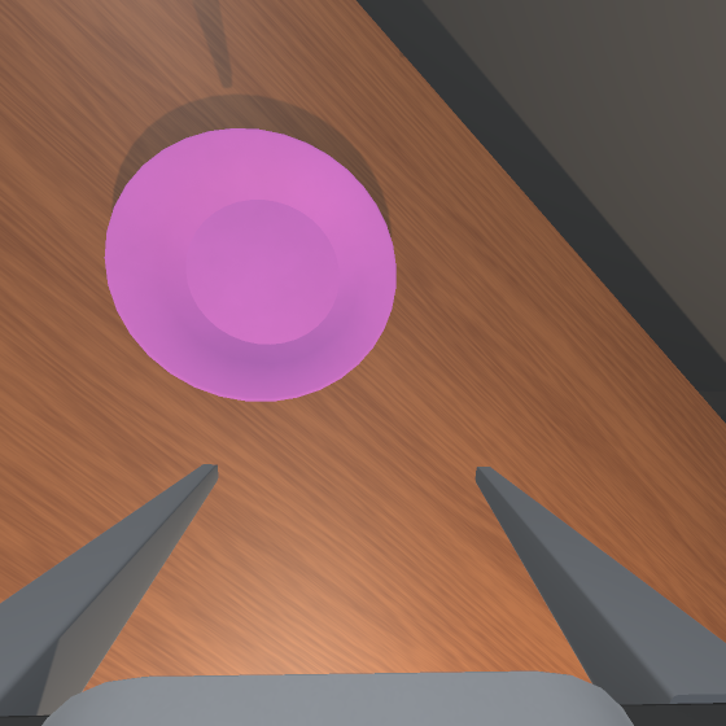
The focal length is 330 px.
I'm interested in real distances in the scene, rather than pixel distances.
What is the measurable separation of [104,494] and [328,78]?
402 millimetres

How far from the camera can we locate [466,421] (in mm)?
320

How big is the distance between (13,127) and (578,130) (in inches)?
26.04

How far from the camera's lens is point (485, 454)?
32.3 centimetres

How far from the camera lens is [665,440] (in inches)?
15.09

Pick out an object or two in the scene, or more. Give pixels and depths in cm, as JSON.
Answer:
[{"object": "plate", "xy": [250, 265], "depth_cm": 27.4}]

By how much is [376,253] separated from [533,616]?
15.15 inches

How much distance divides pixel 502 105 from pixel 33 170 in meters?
0.626

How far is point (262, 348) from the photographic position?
0.889 ft

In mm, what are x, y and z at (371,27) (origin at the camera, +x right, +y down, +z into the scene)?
(8, -328, 320)

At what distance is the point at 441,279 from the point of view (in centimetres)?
32.2

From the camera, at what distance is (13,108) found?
0.242m

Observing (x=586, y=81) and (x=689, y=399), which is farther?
(x=586, y=81)

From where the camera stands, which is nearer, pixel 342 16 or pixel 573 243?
pixel 342 16

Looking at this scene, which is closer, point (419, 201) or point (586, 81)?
point (419, 201)

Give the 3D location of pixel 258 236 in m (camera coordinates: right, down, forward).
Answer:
(-0.089, -0.107, 0.277)

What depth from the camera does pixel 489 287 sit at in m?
0.336

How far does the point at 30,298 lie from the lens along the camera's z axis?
9.36 inches
